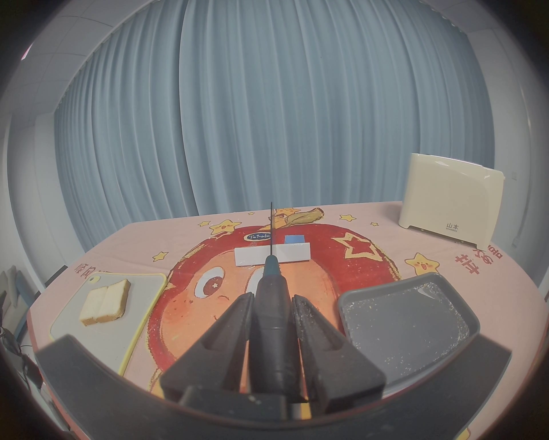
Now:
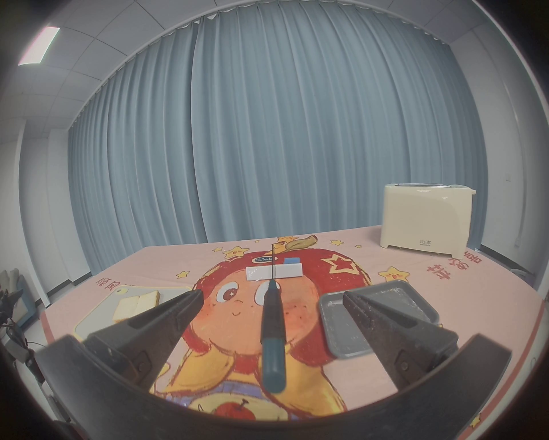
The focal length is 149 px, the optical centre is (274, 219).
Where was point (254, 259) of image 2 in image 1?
[246, 236]
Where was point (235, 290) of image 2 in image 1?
[220, 280]
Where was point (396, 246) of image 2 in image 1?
[418, 228]
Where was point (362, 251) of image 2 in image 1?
[380, 230]
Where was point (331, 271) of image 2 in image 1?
[347, 255]
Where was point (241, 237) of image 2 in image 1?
[234, 210]
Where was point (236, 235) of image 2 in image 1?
[230, 208]
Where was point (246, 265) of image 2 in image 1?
[235, 244]
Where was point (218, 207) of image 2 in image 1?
[209, 177]
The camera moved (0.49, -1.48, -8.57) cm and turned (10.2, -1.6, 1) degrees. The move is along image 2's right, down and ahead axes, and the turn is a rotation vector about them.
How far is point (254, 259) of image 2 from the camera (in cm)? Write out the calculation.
Match in image 1: (246, 236)
Lens distortion: small
Corrected for the turn = (246, 236) rotated by (-10.2, 1.6, -1) degrees = (250, 264)
Shift in y = 264 - 259 = 5 px, too small to triangulate
Estimated depth ~ 38.8 cm
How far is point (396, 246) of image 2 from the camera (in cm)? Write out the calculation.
Match in image 1: (418, 228)
Lens distortion: too large to triangulate
Estimated depth ~ 32.3 cm
